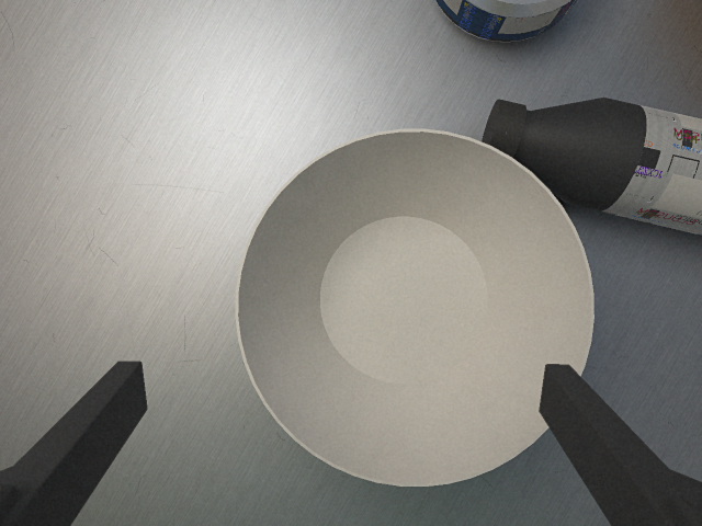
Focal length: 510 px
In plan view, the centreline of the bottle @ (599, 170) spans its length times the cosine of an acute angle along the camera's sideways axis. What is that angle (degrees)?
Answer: 14
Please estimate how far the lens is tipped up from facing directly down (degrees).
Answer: 3
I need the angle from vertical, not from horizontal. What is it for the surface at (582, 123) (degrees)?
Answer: 63
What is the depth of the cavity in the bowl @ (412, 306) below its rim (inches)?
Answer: 2.3
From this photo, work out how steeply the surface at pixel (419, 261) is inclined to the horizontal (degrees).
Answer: 0
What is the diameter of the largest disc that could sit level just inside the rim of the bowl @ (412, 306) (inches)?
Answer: 5.8
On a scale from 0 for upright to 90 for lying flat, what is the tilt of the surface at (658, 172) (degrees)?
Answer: 68
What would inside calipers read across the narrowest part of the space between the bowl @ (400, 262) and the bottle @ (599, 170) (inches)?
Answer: 0.7
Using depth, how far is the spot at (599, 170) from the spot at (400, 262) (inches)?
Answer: 4.1
